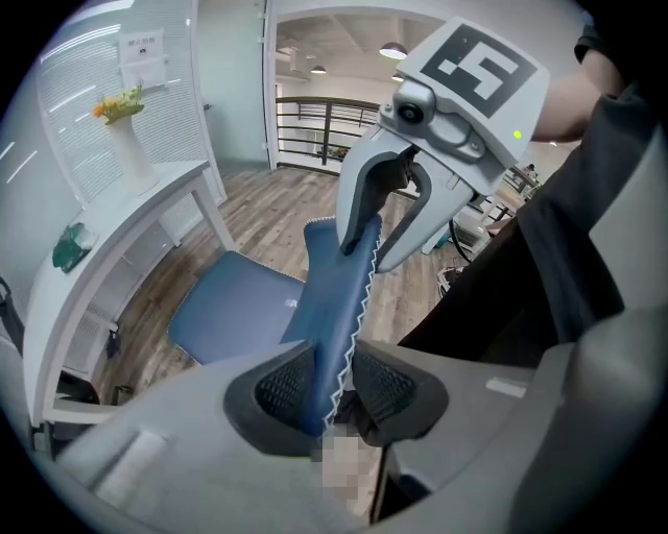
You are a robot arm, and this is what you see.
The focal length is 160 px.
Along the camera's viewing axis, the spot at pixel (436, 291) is 105 cm out.
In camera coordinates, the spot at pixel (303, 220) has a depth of 137 cm.
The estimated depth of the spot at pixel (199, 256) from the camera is 105 cm.
